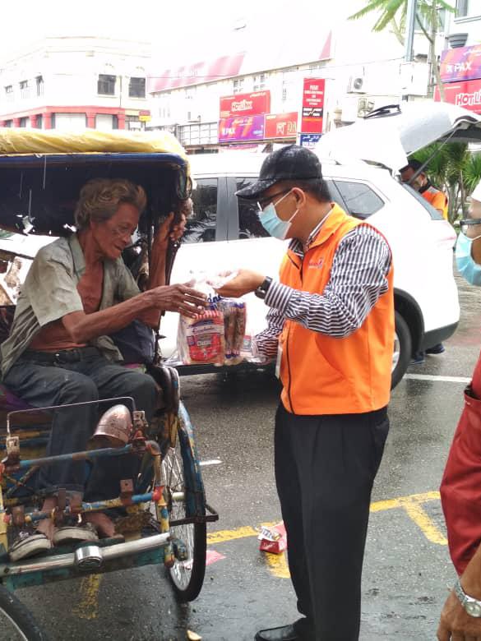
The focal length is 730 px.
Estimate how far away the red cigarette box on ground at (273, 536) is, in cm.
365.6
